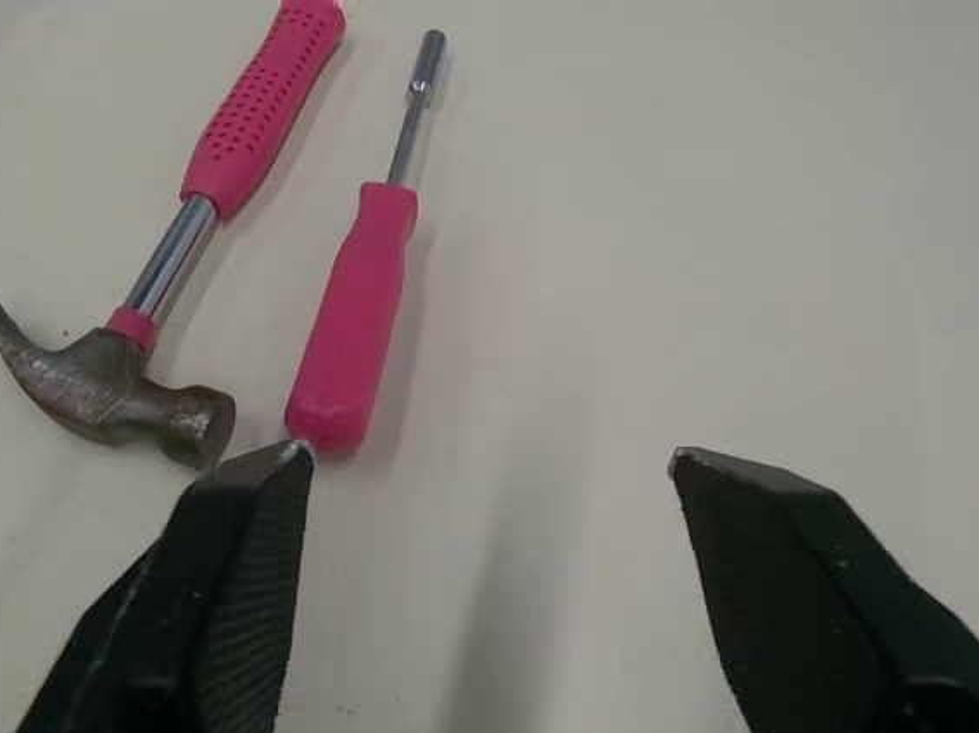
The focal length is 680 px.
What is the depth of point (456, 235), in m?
0.20
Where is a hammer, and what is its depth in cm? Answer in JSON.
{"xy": [92, 387], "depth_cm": 15.7}
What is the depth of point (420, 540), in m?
0.16
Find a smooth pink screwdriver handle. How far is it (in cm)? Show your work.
Pixel: (239, 145)
Edge pixels: (236, 85), (294, 118)
Size in the image = sqrt((294 - 236)^2 + (118 - 85)^2) = 67 px
True size ≈ 2.0 cm
Depth = focal length * true size / size in the image = 680 * 2.0 / 67 = 20.3 cm
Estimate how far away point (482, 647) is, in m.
0.15
